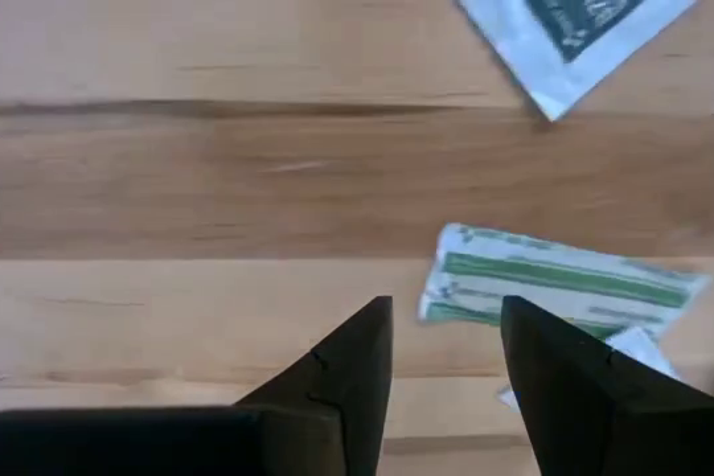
**With +z pointing forward from the camera, does the green-printed packet near <611, 292> have the greater z coordinate compared with the square packet near <561, 40>?**
yes

**Flicking between left and right images of a stereo camera here, which would appear to jump less: the green-printed packet near <611, 292> or the square packet near <561, 40>?**
the green-printed packet

**If the image is covered over from the top downward, is the square packet near <561, 40> hidden before the green-striped strip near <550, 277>?**
yes

